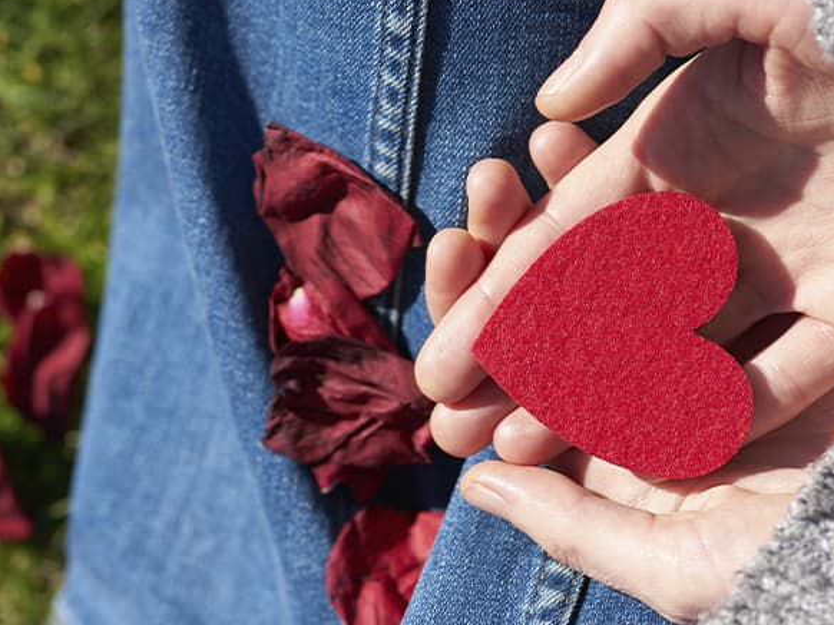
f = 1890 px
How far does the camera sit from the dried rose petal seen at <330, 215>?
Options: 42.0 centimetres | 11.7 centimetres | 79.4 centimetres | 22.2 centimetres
42.0 centimetres
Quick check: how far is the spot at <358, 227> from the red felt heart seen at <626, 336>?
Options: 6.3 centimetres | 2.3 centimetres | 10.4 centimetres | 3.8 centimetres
6.3 centimetres
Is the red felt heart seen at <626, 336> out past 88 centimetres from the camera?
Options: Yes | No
No
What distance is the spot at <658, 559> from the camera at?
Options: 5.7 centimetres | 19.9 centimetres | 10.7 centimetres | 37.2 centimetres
37.2 centimetres
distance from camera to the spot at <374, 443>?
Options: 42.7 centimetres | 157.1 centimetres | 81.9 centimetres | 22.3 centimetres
42.7 centimetres
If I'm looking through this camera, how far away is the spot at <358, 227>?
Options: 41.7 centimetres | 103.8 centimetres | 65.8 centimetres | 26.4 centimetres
41.7 centimetres
